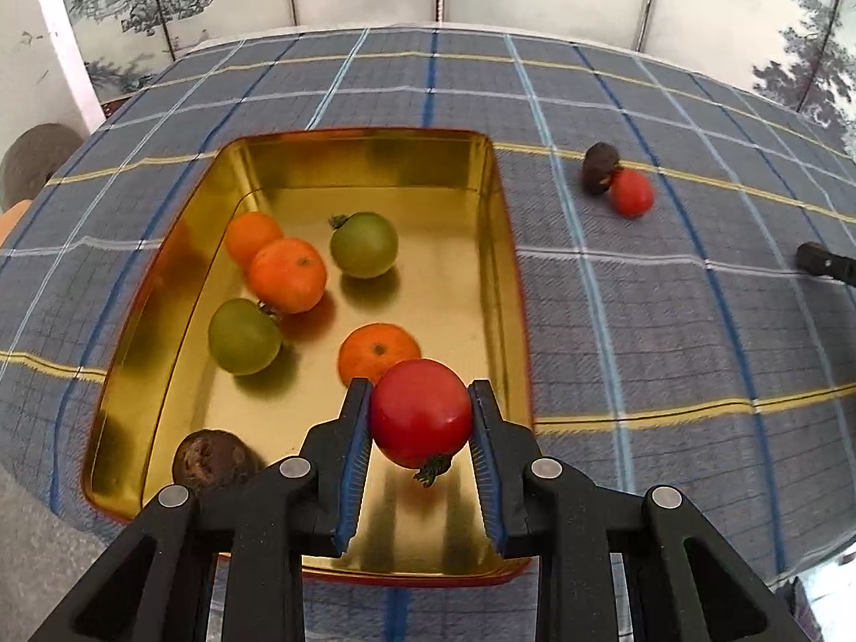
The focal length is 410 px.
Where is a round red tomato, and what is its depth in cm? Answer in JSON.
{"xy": [421, 405], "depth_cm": 9.8}
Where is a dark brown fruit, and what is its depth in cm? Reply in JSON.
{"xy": [209, 459], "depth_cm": 14.0}
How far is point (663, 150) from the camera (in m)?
0.326
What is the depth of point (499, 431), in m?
0.089
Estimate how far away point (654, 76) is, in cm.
45.6
